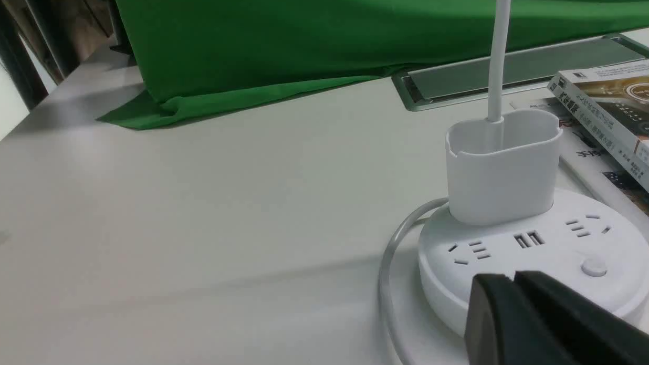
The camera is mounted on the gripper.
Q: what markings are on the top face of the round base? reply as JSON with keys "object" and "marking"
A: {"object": "round base", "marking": "groups of dark socket slots with two small rectangular ports between them"}
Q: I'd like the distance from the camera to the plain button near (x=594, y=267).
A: Approximately 10.3 inches.
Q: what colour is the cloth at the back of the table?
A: The cloth is green.
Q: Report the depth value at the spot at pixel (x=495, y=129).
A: Approximately 11.9 inches.
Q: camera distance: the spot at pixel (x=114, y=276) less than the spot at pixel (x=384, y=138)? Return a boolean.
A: True
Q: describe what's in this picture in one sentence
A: A round white power strip base with a cup-like holder and an upright pole sits on a white table, with boxes or books and a flat grey-green panel behind it, a green cloth at the back and dark gripper parts at the lower right.
